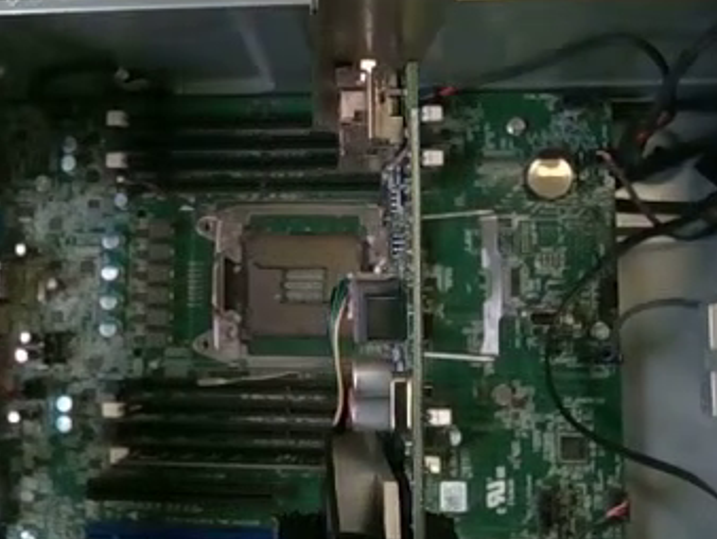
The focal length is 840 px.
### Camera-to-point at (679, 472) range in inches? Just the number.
14.6

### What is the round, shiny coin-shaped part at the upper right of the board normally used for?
Powering the clock and saved settings

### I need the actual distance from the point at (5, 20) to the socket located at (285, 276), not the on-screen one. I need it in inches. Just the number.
7.0

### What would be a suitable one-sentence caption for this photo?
A green computer circuit board sits inside a grey metal case, with another board seen edge-on above it.

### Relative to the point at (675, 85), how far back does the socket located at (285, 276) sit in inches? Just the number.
2.9

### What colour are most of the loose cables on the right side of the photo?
Black

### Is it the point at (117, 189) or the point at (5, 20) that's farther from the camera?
point at (117, 189)

